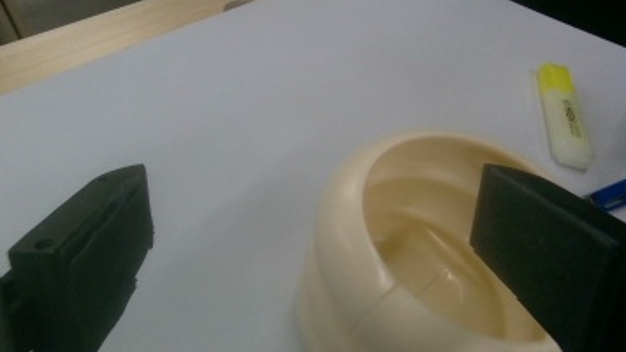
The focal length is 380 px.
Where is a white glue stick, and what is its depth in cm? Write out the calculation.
Pixel: (567, 134)
Endpoints: (545, 122), (580, 112)
Size in pixels = √((580 − 545)² + (122 − 112)²) = 36 px
Actual size ≈ 2.8 cm
Distance from the camera = focal length × actual size ÷ size in pixels = 380 × 2.8 ÷ 36 = 29.6 cm
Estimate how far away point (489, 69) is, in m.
0.36
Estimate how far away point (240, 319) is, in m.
0.20
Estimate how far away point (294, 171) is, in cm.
26.3
